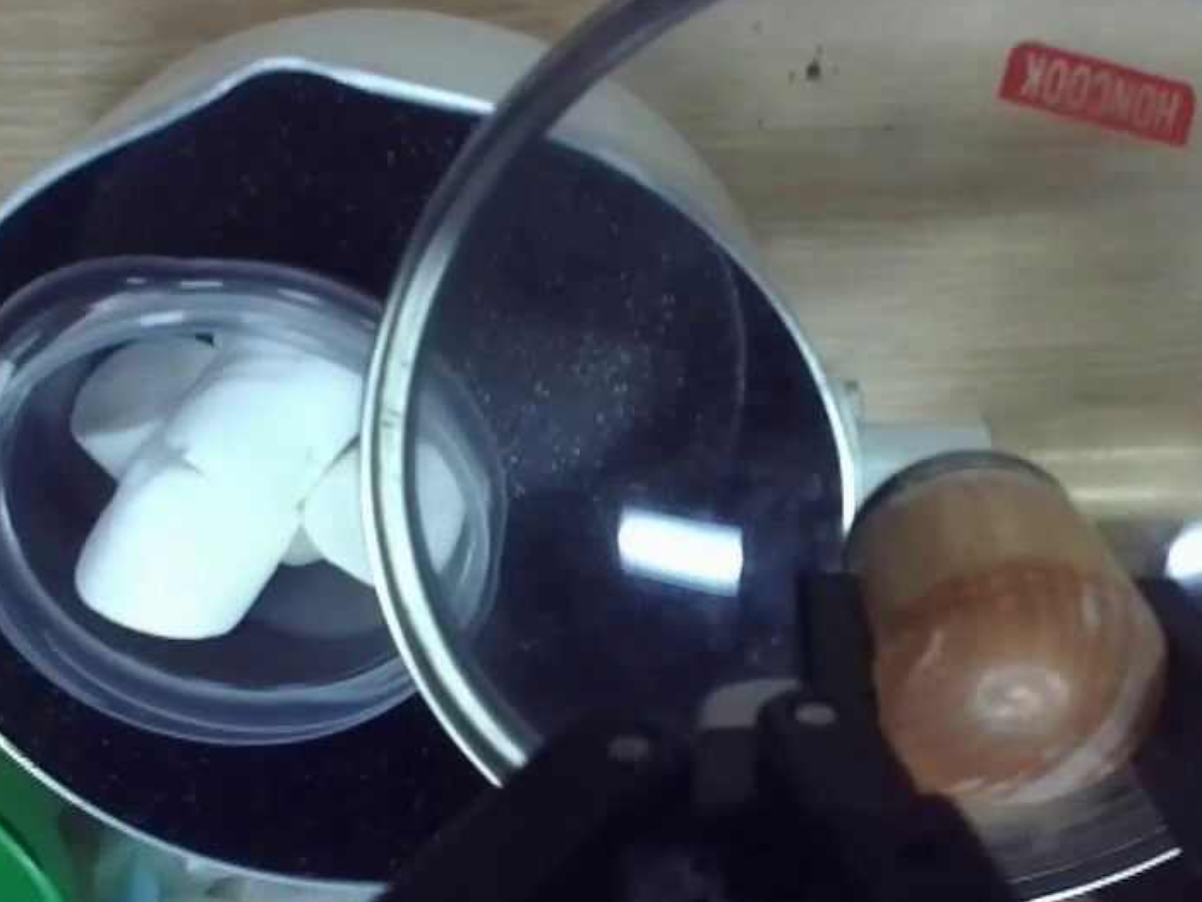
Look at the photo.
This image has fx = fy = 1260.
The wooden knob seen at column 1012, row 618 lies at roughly 146 mm from the camera.
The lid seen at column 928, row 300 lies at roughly 303 mm from the camera.
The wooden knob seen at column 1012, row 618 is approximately 33 mm in width.
